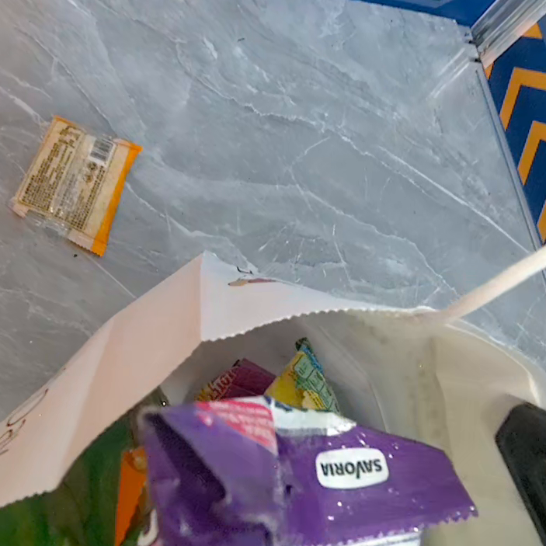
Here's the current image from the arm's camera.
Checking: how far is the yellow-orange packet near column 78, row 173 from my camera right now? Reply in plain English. The range from the camera to the yellow-orange packet near column 78, row 173 is 17.2 inches.
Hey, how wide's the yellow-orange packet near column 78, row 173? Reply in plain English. The estimated width of the yellow-orange packet near column 78, row 173 is 2.9 inches.
